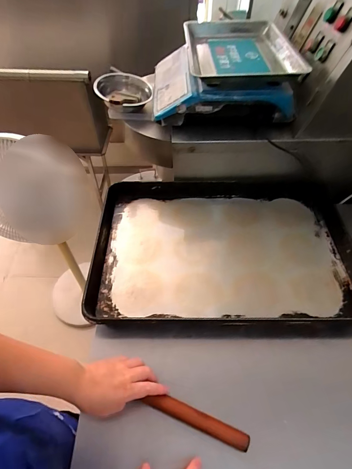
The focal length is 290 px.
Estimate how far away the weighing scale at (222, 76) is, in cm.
78.9
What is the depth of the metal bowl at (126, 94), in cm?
82.4
